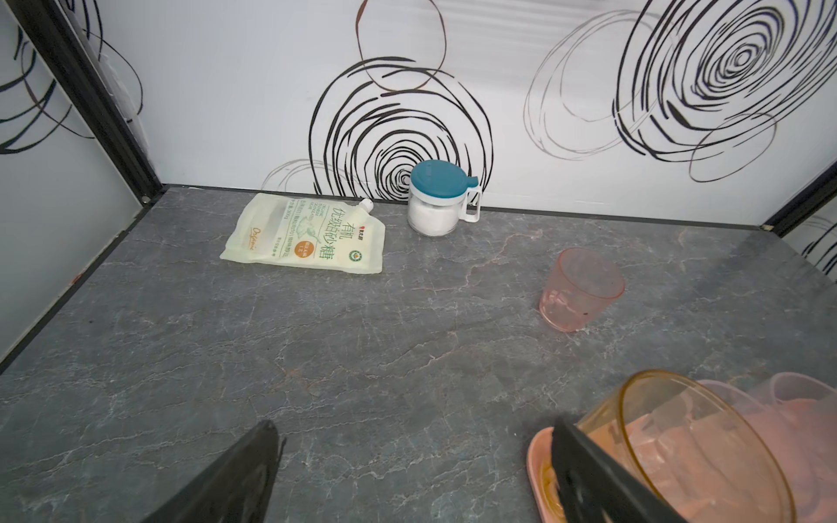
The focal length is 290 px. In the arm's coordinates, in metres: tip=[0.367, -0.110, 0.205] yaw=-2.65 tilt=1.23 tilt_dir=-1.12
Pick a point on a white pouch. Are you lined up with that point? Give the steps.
White pouch: pixel (289, 231)
Going straight down, the gripper lands at: (385, 516)
Error right in the picture ≈ -0.156 m
Error up in the picture ≈ 0.294 m
Picture right, in the arm's axes = (cos(yaw), sin(yaw)) = (cos(-2.65), sin(-2.65)) = (-0.882, -0.472)
Picture up, in the arm's axes = (-sin(yaw), cos(yaw)) = (0.472, -0.882)
Move = error right × picture right + error up × picture up = -0.156 × (-0.882, -0.472) + 0.294 × (0.472, -0.882) = (0.276, -0.186) m
New position = tip + move = (0.367, -0.110) + (0.276, -0.186) = (0.643, -0.296) m
Distance to move = √(0.276² + (-0.186)²) = 0.333 m
Lined up (within 0.02 m)? 0.333 ≥ 0.02, so no
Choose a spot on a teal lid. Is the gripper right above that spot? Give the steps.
Teal lid: pixel (437, 177)
Going straight down, the gripper lands at: (385, 516)
Error right in the picture ≈ 0.049 m
Error up in the picture ≈ 0.348 m
Picture right, in the arm's axes = (cos(yaw), sin(yaw)) = (cos(-2.65), sin(-2.65)) = (-0.882, -0.472)
Picture up, in the arm's axes = (-sin(yaw), cos(yaw)) = (0.472, -0.882)
Move = error right × picture right + error up × picture up = 0.049 × (-0.882, -0.472) + 0.348 × (0.472, -0.882) = (0.121, -0.330) m
New position = tip + move = (0.367, -0.110) + (0.121, -0.330) = (0.488, -0.440) m
Distance to move = √(0.121² + (-0.330)²) = 0.351 m
Lined up (within 0.02 m)? 0.351 ≥ 0.02, so no
